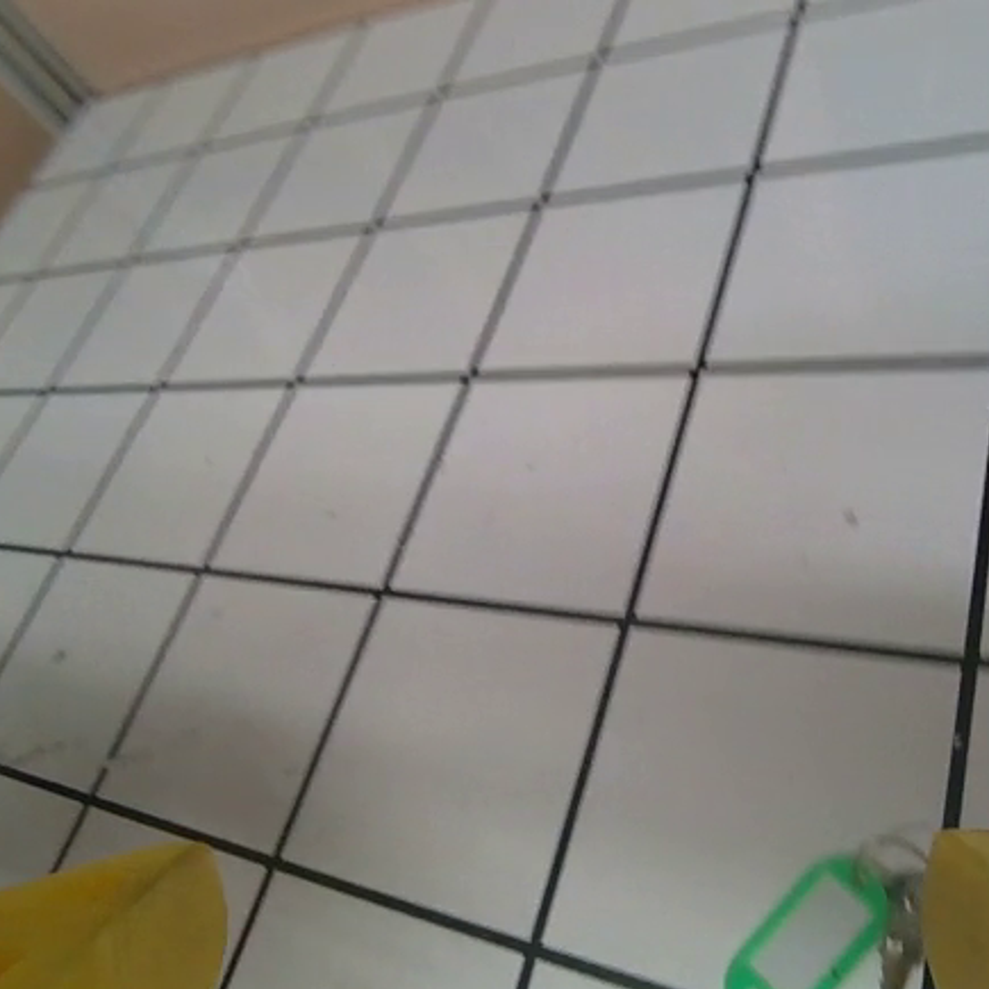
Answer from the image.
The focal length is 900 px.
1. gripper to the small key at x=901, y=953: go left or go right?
Right
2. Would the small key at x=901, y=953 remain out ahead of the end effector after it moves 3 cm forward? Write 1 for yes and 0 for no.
1
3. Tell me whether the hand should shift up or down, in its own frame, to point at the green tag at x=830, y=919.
Down
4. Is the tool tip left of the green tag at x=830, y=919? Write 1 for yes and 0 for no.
1
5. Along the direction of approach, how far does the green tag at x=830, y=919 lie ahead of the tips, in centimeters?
8.8 cm
